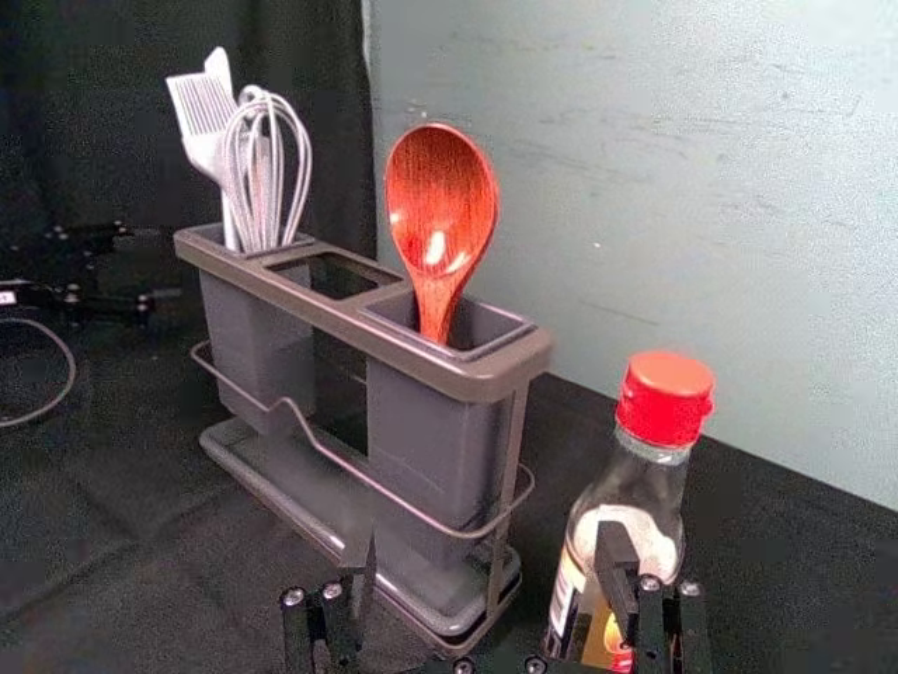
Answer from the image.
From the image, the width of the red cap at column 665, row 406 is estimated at 1.2 in.
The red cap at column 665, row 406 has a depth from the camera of 7.2 in.
